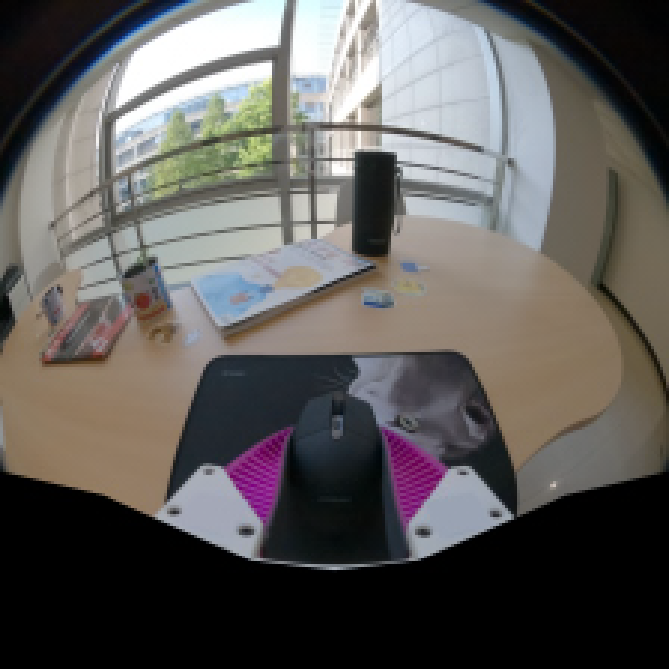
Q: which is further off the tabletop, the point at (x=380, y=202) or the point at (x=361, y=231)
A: point at (x=380, y=202)
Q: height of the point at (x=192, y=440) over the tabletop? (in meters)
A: 0.000
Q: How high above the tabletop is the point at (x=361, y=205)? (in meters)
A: 0.103
